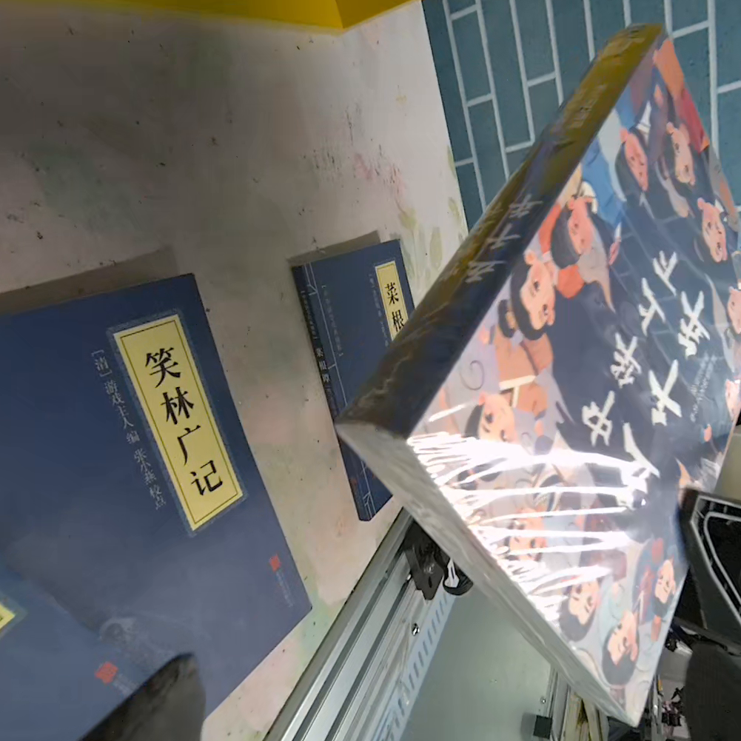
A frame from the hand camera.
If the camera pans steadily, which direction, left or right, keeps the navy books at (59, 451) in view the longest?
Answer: left
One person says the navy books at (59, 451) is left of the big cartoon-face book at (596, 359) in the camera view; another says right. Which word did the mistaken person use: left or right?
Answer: right
